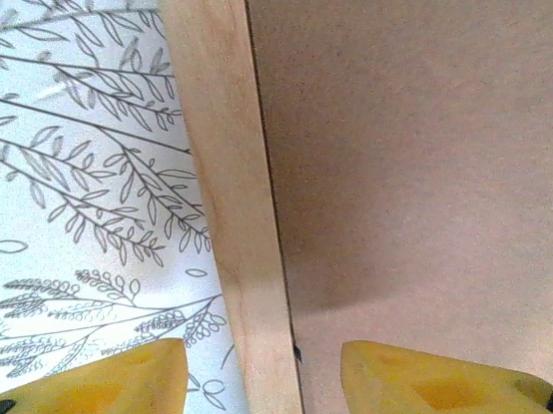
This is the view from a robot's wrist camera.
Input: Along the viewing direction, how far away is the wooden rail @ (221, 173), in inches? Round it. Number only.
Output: 3
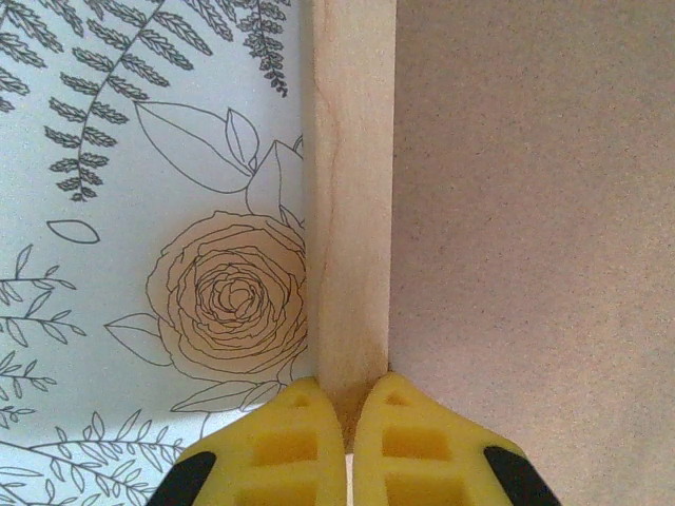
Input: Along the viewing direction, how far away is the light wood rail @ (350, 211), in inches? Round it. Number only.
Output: 3
